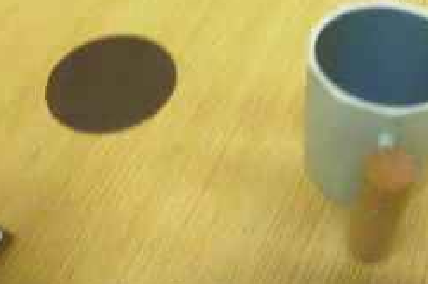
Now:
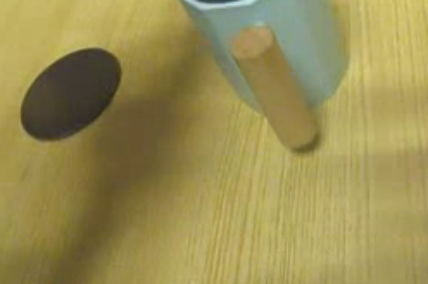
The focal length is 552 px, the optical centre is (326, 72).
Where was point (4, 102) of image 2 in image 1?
[31, 59]
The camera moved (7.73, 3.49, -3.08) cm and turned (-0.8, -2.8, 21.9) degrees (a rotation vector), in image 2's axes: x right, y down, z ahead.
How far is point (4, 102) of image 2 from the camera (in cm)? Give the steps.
Same point in image 1: (31, 59)
Lens distortion: too large to triangulate
Estimated depth ≈ 38.9 cm
